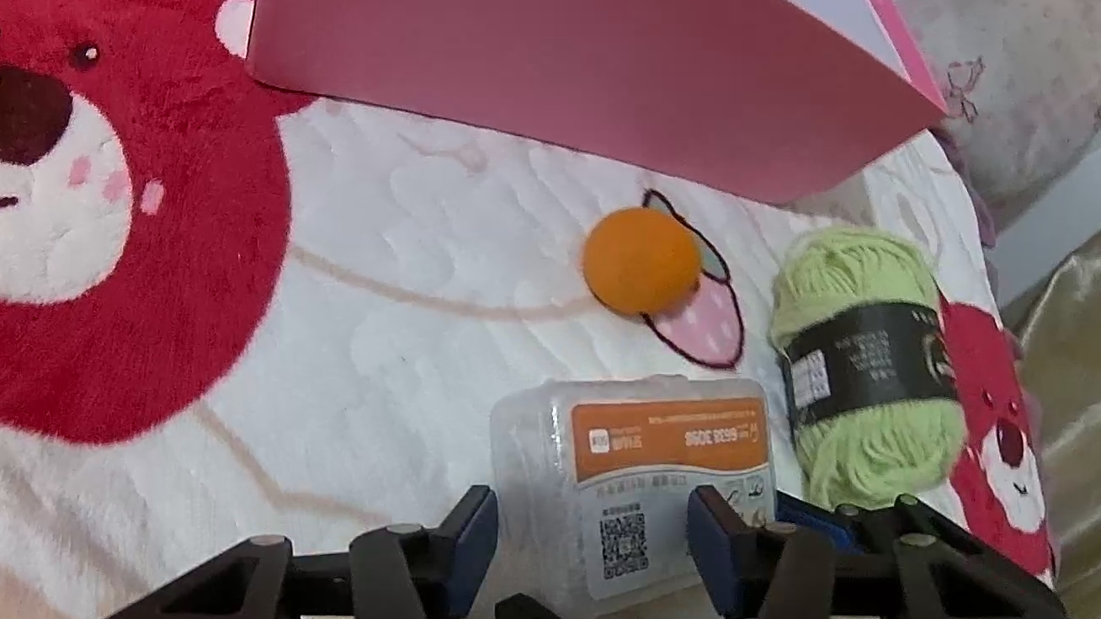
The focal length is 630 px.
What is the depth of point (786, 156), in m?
0.272
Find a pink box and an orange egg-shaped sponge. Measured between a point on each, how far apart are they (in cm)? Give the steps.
Pink box: at (667, 3), depth ≈ 17.8 cm
Orange egg-shaped sponge: at (639, 258), depth ≈ 21.7 cm
Offset in the image plane ≈ 8.0 cm
Depth offset = 21.7 - 17.8 = 3.9 cm
Straight-line distance = √(offset in the image plane² + depth offset²) = √(8.0² + 3.9²) = 8.9 cm
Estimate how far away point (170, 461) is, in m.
0.135
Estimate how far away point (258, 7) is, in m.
0.154
